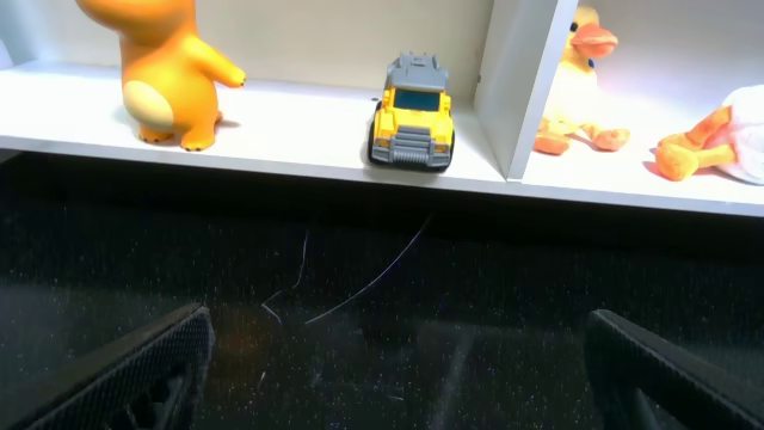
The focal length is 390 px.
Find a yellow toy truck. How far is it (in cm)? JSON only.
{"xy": [412, 135], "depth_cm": 27.5}
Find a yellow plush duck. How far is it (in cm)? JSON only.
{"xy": [571, 108], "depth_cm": 33.4}
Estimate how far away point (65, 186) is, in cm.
41.1
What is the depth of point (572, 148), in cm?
34.2
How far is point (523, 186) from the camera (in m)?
0.297
